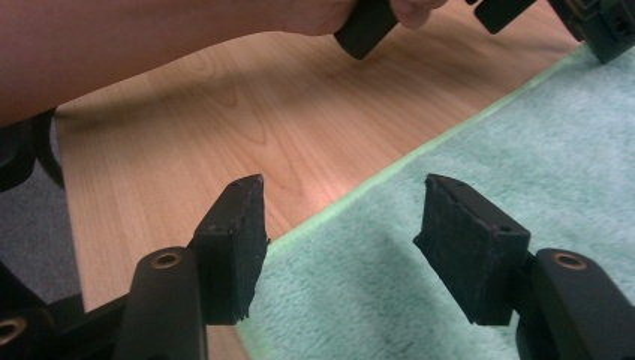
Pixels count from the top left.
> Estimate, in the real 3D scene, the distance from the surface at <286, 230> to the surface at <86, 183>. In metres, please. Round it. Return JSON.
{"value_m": 0.11}
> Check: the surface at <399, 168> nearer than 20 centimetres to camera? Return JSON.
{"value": true}
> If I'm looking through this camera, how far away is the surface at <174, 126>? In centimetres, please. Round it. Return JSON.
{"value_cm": 19}
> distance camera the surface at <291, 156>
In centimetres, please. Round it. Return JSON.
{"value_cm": 17}
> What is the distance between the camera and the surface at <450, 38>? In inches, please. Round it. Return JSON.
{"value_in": 9}
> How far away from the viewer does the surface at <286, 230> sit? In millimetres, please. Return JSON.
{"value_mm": 143}
